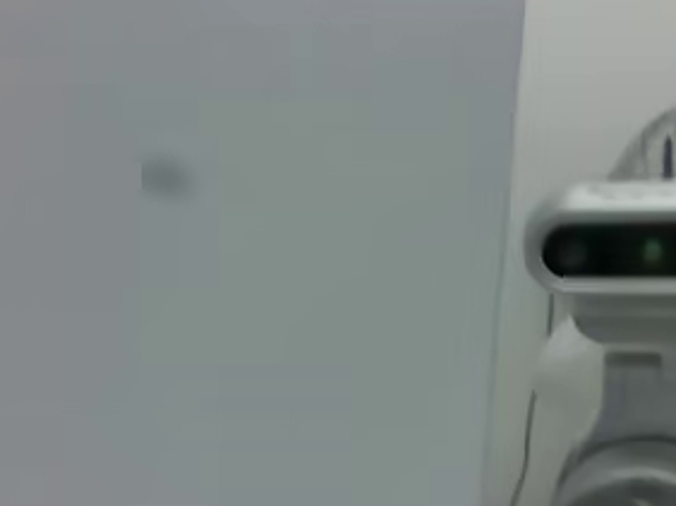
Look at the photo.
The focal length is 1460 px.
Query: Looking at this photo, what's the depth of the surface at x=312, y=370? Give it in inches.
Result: 32.6
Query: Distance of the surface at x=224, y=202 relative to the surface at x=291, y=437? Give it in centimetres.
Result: 14.0
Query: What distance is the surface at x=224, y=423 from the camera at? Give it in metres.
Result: 0.840
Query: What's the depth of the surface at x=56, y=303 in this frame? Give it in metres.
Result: 0.857
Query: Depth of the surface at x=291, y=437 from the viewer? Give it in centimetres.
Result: 83.2
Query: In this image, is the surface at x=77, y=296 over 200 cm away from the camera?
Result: No
